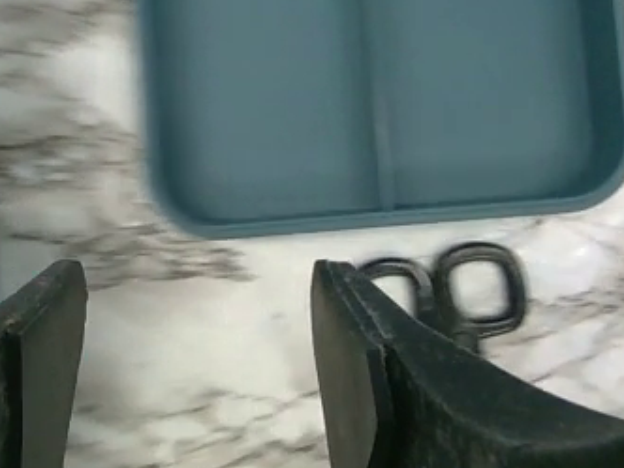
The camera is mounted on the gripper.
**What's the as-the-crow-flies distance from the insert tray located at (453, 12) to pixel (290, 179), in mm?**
Around 81 millimeters

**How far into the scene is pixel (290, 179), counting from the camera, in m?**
Around 0.262 meters

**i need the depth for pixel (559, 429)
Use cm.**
Around 6.9 centimeters

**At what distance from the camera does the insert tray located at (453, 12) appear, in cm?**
Around 25.9 centimeters

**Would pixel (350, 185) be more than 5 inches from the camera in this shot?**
Yep

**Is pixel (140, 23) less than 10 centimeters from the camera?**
Nope

